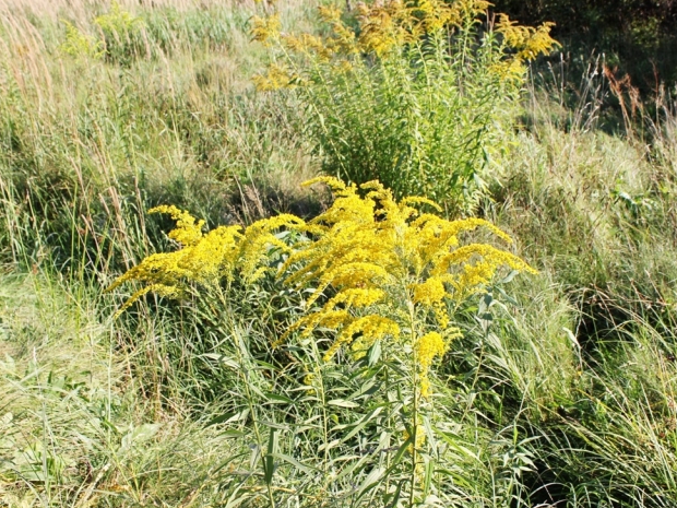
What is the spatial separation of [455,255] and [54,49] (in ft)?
20.7

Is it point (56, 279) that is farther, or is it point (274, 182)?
point (274, 182)

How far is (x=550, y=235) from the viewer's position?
383cm

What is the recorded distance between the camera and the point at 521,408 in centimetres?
254

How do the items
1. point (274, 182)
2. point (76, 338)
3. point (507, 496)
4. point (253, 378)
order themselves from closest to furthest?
point (507, 496), point (253, 378), point (76, 338), point (274, 182)

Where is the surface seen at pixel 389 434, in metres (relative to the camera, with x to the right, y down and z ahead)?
(0.14, 0.51, 1.78)

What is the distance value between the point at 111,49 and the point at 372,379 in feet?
21.2

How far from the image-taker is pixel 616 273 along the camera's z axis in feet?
11.0

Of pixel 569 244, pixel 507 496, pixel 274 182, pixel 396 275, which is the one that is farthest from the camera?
pixel 274 182

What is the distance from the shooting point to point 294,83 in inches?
156

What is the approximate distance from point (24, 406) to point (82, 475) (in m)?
0.44

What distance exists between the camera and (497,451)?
249 cm

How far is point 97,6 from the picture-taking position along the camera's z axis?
31.4 feet

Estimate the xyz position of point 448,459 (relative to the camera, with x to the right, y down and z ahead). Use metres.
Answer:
(0.36, 0.67, 2.08)

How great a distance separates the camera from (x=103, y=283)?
3.50 metres

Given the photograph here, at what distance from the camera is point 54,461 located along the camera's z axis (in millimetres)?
2308

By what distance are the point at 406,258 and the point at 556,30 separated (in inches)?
307

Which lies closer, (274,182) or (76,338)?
(76,338)

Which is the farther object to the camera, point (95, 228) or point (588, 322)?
point (95, 228)

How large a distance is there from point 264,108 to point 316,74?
5.33ft

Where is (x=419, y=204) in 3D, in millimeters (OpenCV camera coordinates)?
(508, -307, 3941)

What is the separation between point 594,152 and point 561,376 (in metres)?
2.51

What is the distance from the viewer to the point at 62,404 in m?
2.54
